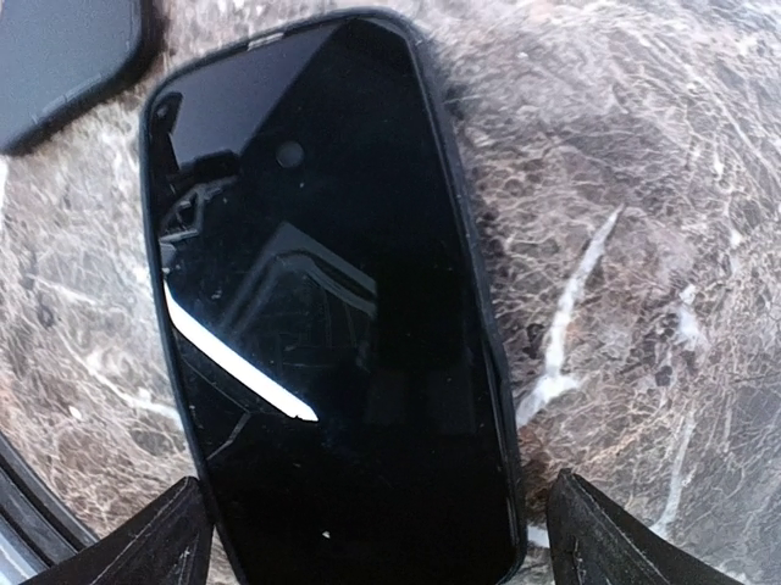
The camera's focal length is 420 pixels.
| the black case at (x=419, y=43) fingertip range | 117 millimetres. |
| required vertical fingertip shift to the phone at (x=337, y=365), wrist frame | Up by 32 millimetres. |
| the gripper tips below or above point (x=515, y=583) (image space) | Above. |
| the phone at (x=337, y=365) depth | 93 millimetres. |
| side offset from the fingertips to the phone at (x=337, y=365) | Left by 10 millimetres. |
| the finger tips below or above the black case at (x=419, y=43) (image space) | Below. |
